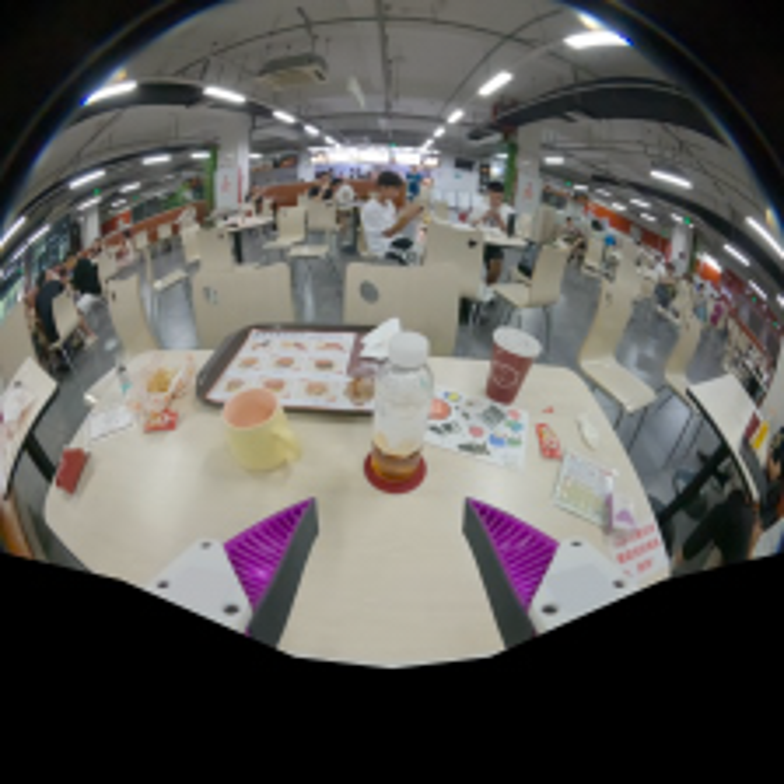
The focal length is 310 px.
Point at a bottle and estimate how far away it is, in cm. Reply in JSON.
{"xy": [404, 386], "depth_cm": 31.3}
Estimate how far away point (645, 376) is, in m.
2.186
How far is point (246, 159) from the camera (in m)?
4.907
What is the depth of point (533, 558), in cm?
9.1
